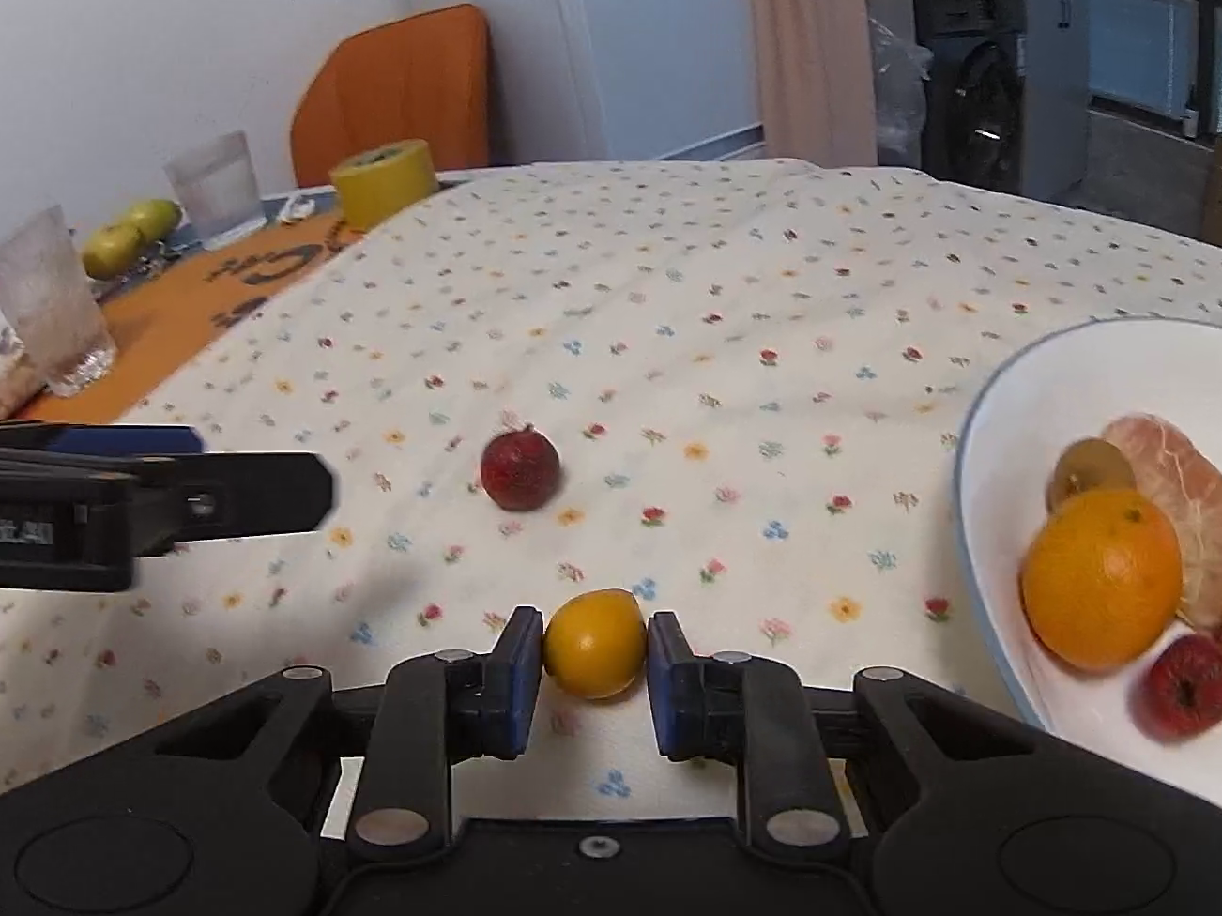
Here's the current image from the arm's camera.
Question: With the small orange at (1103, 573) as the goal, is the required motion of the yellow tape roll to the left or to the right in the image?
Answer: Right.

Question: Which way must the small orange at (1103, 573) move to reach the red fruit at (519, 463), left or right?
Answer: Left.

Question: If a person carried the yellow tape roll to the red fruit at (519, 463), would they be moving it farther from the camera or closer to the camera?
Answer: Closer.

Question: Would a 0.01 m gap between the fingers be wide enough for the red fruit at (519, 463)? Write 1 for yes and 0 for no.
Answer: 0

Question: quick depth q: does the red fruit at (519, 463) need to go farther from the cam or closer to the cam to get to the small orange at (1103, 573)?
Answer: Closer.

